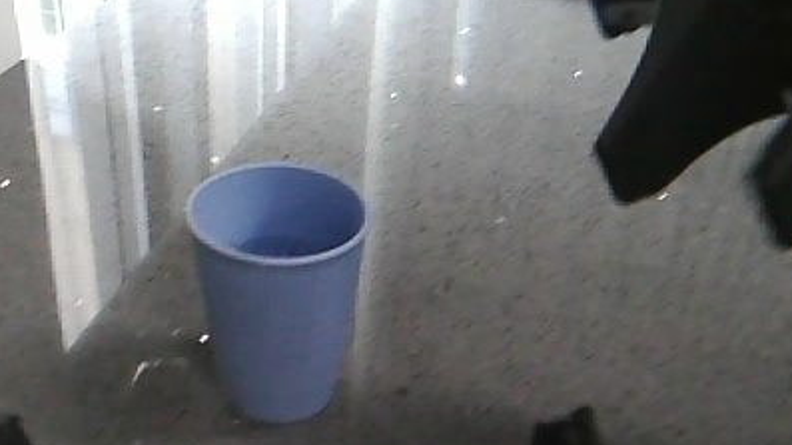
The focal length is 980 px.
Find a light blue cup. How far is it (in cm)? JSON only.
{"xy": [276, 228], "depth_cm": 47.9}
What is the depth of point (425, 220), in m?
0.644
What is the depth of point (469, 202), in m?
0.664
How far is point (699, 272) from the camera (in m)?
0.603
